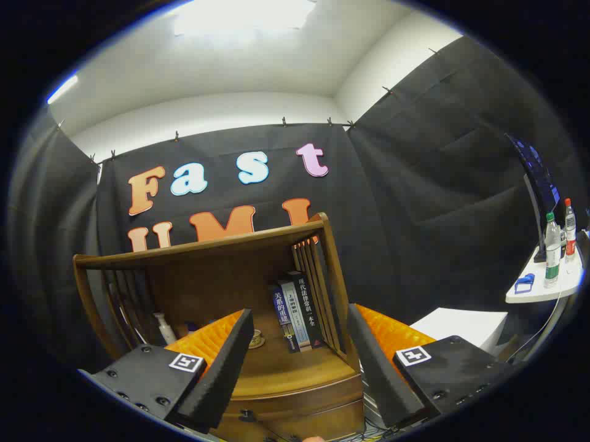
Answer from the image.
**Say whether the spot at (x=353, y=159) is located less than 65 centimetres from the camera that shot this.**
no

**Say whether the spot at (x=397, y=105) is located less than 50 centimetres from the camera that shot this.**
no

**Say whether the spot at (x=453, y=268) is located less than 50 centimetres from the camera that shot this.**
no

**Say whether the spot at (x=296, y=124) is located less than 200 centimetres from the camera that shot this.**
yes

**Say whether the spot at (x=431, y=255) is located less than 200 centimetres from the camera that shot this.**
yes

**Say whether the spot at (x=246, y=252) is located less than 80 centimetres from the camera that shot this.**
yes

